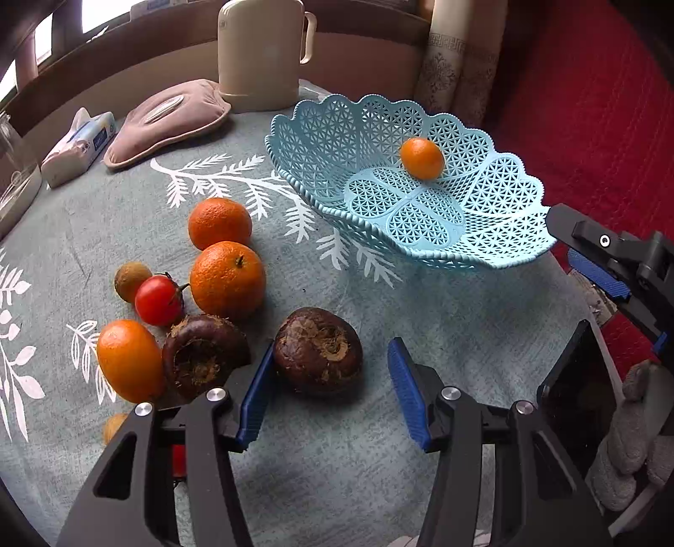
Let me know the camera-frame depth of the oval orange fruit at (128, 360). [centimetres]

Maybe 8.2cm.

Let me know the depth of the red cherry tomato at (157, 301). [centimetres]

Maybe 11.1cm.

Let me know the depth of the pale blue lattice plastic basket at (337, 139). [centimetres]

Maybe 21.2cm.

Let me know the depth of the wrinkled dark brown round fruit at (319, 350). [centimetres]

Maybe 10.2cm.

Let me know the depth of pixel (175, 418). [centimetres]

Maybe 6.6cm.

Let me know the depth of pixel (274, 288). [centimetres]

Maybe 14.5cm.

